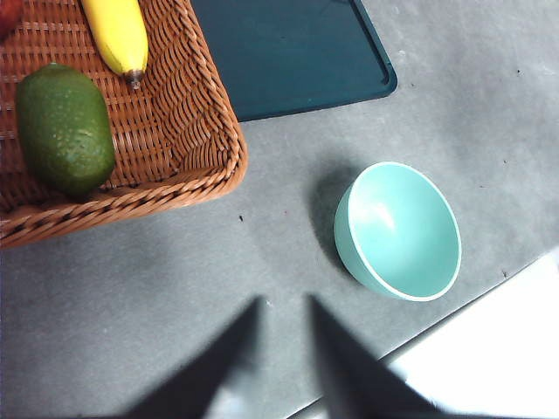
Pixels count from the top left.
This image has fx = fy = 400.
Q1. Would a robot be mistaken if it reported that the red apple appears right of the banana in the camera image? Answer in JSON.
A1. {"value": "yes"}

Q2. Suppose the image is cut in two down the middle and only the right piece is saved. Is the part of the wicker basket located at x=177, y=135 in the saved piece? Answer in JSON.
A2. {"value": "no"}

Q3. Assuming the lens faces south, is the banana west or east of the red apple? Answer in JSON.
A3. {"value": "west"}

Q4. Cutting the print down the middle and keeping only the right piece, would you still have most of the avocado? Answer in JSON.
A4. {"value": "no"}

